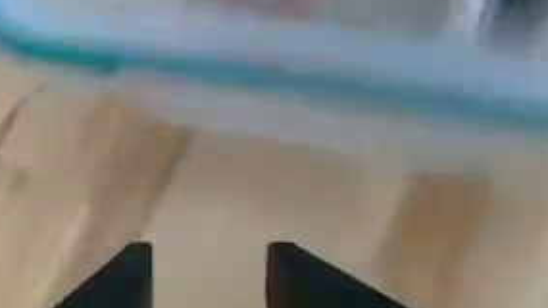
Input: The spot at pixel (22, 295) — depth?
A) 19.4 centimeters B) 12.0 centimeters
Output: A
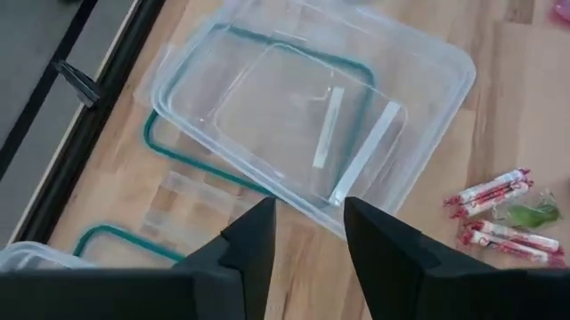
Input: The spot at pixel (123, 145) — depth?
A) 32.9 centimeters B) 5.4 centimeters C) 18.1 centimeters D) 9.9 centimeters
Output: A
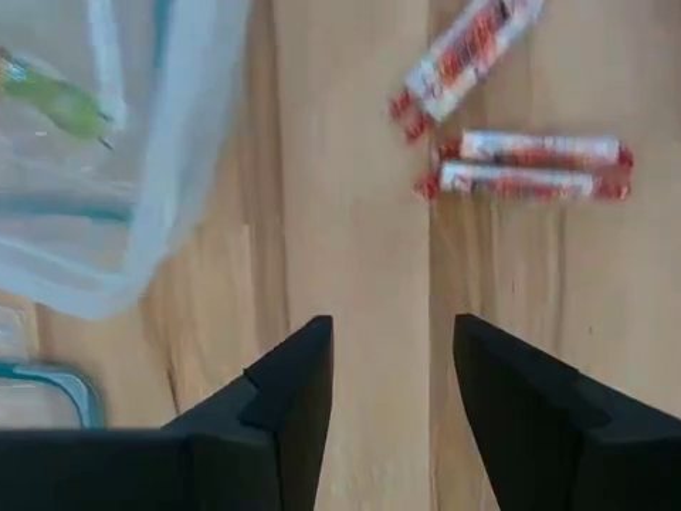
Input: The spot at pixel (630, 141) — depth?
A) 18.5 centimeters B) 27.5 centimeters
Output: A
